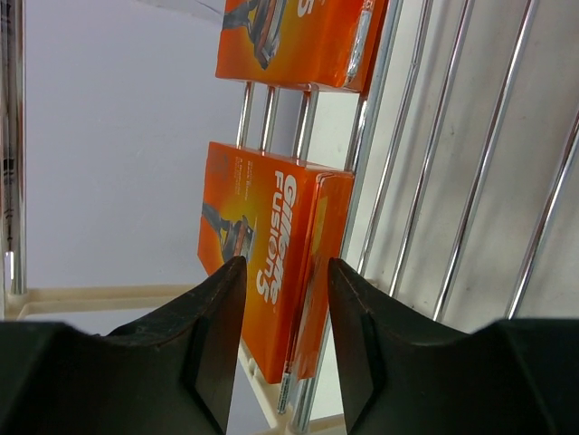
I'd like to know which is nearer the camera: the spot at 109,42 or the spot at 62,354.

That would be the spot at 62,354.

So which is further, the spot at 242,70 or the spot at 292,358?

The more distant is the spot at 242,70.

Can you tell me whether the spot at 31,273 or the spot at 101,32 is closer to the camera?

That would be the spot at 31,273.

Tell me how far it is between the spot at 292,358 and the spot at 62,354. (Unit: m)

0.131 m

